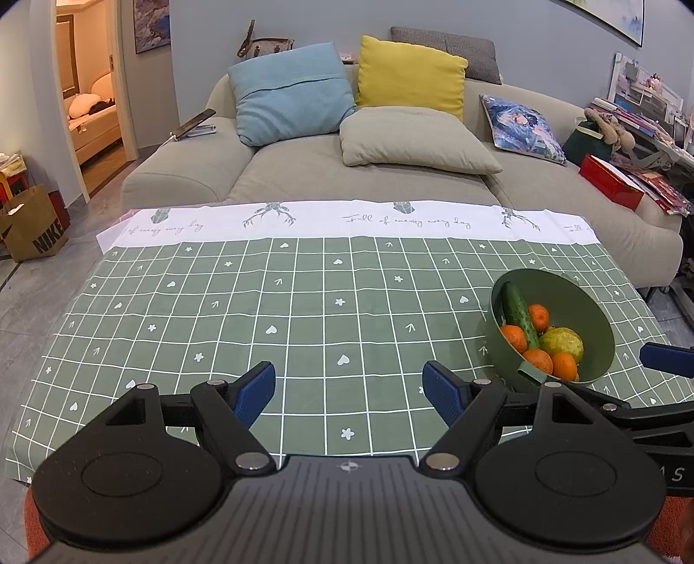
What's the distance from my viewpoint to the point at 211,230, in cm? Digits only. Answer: 61
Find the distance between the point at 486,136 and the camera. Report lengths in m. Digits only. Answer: 1.18
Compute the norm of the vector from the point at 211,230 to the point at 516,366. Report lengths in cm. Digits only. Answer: 59
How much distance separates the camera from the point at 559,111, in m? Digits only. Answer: 1.15
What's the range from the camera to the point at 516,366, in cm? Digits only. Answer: 31
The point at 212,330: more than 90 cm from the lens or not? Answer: nope
